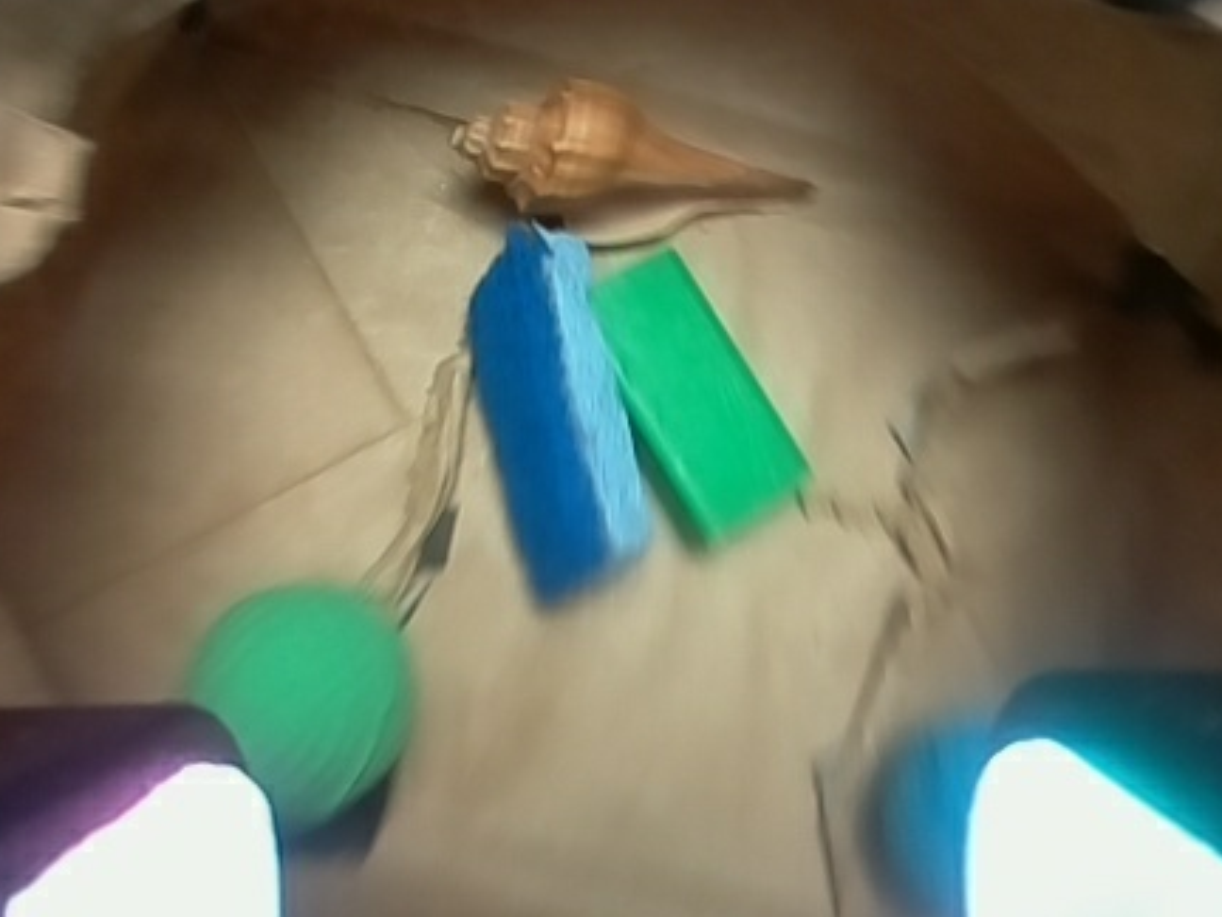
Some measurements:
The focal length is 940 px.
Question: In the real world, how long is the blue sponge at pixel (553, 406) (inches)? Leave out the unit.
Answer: 3.0

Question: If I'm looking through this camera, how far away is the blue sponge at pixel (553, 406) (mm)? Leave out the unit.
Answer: 189

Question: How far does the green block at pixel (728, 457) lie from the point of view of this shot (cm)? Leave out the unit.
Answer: 20.7

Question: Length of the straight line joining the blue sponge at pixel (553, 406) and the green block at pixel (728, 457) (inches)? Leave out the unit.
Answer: 1.7

